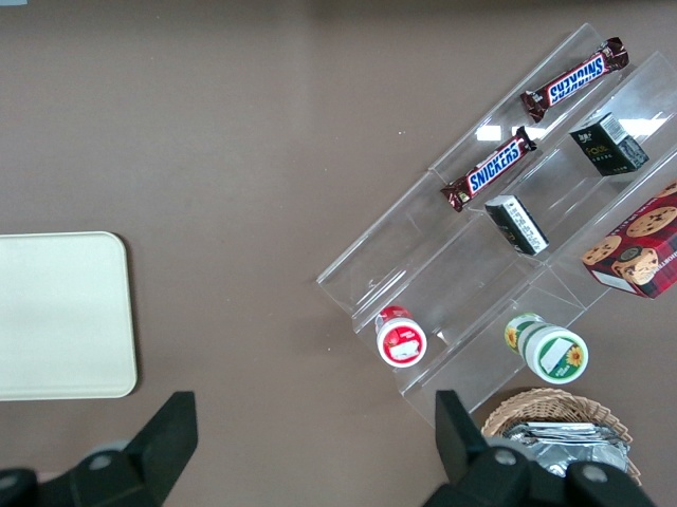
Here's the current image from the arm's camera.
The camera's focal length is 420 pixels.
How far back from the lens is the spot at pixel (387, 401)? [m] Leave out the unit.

0.633

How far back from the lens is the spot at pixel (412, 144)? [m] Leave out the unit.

0.595

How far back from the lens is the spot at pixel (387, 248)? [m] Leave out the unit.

0.608

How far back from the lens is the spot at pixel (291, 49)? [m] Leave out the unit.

0.582

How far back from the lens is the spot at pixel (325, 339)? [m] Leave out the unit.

0.623

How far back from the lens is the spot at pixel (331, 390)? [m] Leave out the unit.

0.631

